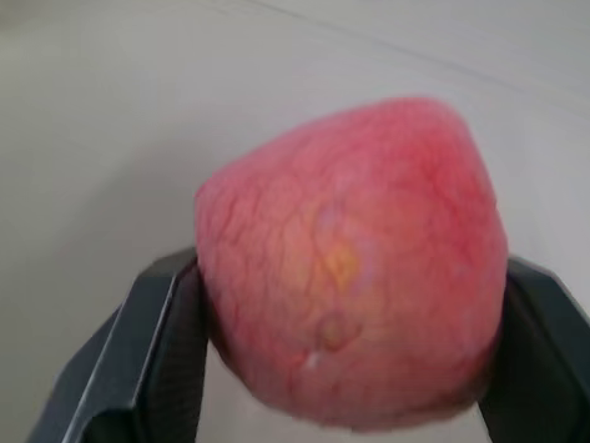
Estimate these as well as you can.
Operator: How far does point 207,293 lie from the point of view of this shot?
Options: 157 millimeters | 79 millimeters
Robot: 79 millimeters
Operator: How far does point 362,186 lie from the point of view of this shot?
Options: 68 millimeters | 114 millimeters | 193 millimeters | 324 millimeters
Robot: 68 millimeters
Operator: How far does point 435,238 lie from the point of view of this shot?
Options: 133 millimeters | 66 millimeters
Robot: 66 millimeters
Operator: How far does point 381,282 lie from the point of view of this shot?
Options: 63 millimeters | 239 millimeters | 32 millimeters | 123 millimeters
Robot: 63 millimeters
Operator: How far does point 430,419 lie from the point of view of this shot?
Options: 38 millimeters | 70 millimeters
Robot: 70 millimeters
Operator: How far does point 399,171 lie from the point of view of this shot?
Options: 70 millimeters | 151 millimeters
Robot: 70 millimeters
